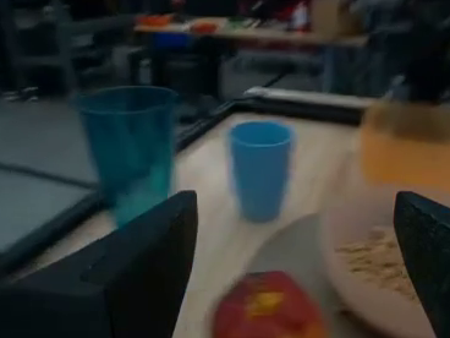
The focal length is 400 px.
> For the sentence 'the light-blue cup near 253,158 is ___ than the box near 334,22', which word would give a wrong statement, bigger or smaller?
bigger
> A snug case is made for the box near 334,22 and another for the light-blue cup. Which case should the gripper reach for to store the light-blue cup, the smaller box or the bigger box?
the smaller box
